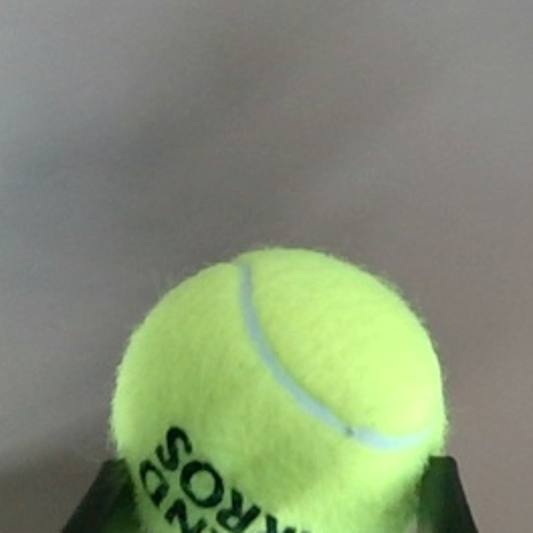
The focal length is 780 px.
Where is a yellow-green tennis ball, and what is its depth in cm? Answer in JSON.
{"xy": [277, 416], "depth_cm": 12.8}
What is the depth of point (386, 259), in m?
0.357
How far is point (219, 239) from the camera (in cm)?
35.2
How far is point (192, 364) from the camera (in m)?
0.135
